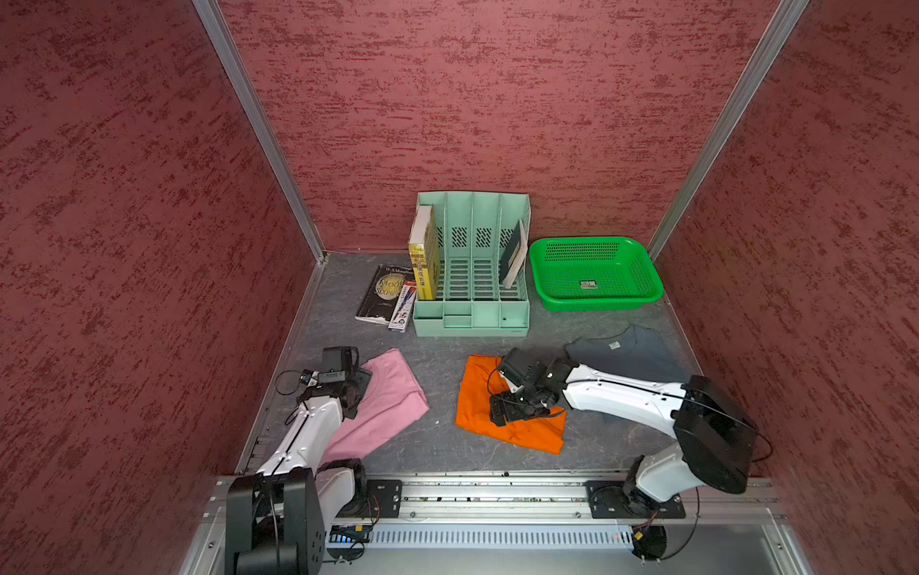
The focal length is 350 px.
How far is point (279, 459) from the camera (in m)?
0.458
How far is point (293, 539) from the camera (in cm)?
40.3
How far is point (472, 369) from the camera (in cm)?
93.5
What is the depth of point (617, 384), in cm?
53.7
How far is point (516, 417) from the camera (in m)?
0.736
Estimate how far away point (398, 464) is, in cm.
80.3
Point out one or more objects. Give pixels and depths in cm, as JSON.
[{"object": "green plastic basket", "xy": [570, 274], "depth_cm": 117.1}, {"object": "mint green file organizer", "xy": [484, 254], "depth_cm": 117.2}, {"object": "yellow book", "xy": [425, 254], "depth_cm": 89.7}, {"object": "black book with gold emblem", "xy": [378, 303], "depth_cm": 106.8}, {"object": "thin book in organizer", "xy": [514, 258], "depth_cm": 103.2}, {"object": "white red blue booklet", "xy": [404, 304], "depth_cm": 104.7}]
